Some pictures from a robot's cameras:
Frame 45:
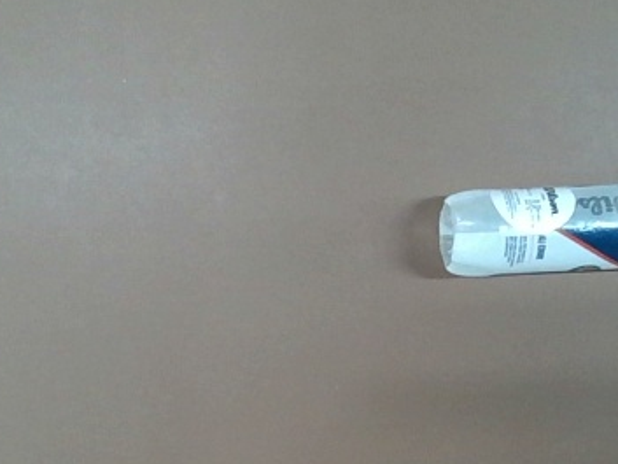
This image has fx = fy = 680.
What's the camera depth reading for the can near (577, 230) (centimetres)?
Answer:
57.1
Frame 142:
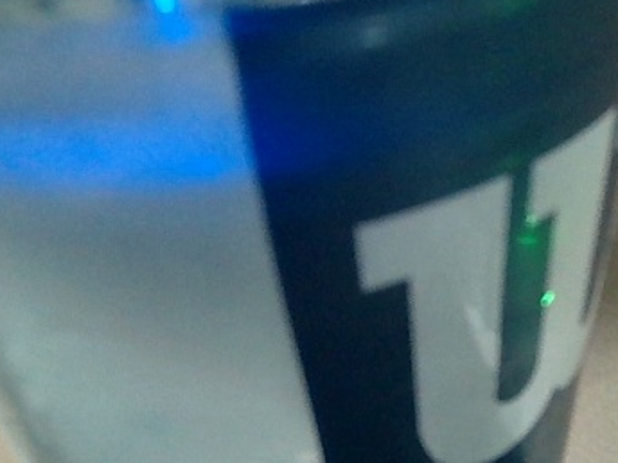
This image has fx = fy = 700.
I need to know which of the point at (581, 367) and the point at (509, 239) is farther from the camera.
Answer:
point at (581, 367)
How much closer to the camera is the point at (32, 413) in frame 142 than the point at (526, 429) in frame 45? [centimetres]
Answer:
51.9
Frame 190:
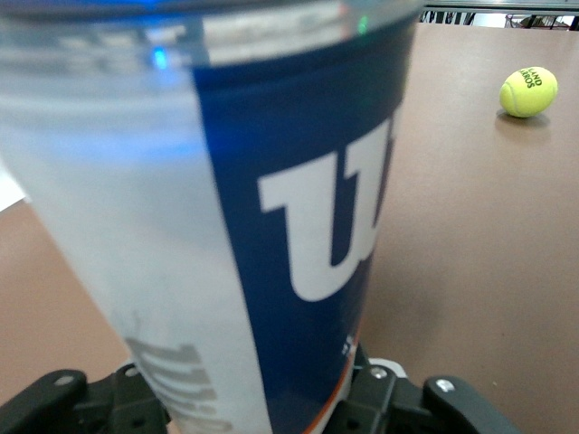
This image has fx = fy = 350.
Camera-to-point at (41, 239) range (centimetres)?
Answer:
33.8
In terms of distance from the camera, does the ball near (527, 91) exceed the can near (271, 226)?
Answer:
Yes
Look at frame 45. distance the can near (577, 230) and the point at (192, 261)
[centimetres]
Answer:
34.2
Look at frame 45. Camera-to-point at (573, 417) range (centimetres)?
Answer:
65.0
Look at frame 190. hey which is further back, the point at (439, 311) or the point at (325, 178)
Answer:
point at (439, 311)
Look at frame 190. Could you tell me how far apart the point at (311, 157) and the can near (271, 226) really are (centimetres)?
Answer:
1.7
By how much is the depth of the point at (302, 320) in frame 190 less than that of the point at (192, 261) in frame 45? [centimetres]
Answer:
55.8
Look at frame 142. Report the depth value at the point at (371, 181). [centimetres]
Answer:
10.8
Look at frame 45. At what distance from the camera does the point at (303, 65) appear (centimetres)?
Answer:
63.8
